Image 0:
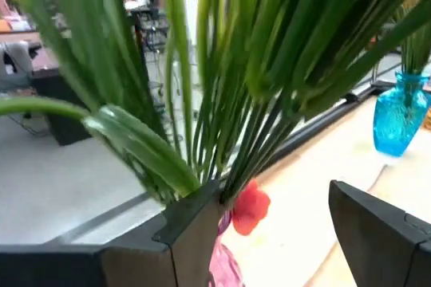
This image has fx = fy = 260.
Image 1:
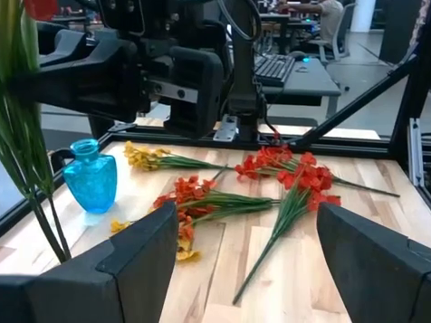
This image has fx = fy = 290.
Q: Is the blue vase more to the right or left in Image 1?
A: left
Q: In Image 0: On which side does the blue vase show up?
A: right
